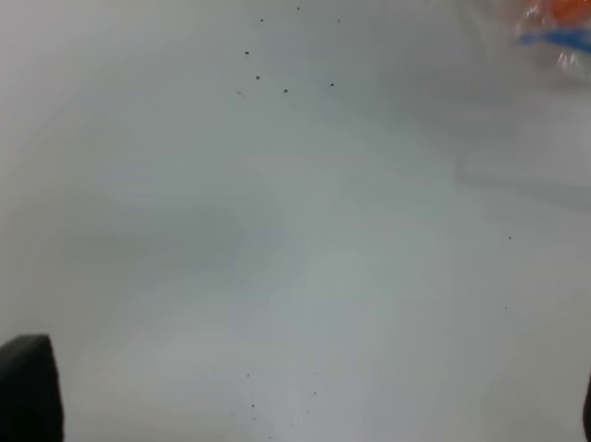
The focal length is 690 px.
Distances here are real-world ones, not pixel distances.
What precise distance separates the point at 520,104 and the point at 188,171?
0.597 feet

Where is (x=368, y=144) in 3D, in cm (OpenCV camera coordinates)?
(3.9, -4.1, 37.1)

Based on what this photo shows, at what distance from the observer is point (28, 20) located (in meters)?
0.40

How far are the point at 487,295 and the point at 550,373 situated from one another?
47mm

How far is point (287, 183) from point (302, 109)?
0.141ft

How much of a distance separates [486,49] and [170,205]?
192 mm

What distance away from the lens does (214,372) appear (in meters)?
0.35

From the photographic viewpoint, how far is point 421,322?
0.35 m

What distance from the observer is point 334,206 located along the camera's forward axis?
364mm

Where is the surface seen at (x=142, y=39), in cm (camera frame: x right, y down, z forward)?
(-8.7, -10.4, 39.3)

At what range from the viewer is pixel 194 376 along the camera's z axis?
34.8 cm

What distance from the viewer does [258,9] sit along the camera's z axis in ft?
1.29

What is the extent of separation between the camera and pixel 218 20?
39.3 cm

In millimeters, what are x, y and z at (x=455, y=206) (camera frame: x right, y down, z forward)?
(84, -7, 361)

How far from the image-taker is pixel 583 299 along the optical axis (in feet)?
1.14

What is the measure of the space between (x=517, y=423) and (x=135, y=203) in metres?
0.22

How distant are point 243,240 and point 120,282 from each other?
0.07 m

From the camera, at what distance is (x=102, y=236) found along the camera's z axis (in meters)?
0.37
